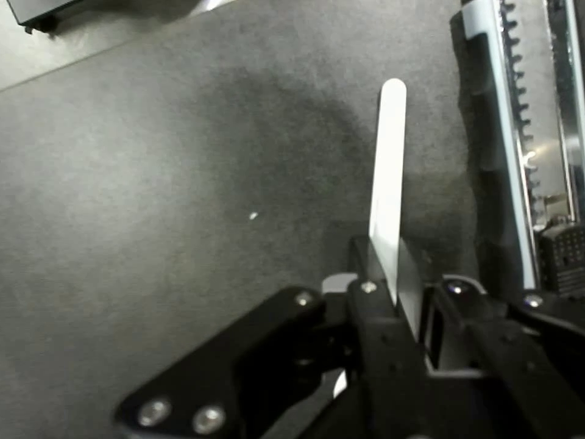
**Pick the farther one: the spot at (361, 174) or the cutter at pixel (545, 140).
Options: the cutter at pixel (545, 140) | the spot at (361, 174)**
the spot at (361, 174)

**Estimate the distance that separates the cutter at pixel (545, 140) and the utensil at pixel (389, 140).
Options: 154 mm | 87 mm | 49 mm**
49 mm

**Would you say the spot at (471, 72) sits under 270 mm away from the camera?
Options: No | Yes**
Yes

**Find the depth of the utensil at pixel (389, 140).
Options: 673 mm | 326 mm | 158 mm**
158 mm

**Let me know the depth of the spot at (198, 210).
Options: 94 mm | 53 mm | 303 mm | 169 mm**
169 mm

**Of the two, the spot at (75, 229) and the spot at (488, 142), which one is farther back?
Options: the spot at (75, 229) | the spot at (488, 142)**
the spot at (75, 229)

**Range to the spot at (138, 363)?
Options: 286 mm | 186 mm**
186 mm

